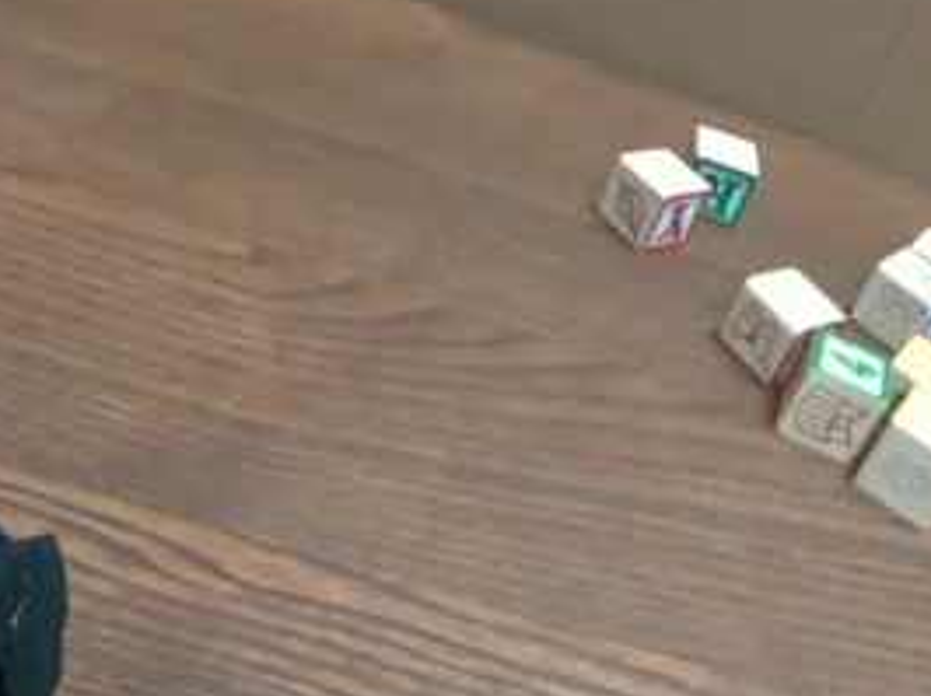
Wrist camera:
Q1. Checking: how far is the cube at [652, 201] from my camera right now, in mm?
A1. 468 mm

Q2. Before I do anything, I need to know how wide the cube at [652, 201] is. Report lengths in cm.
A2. 4 cm

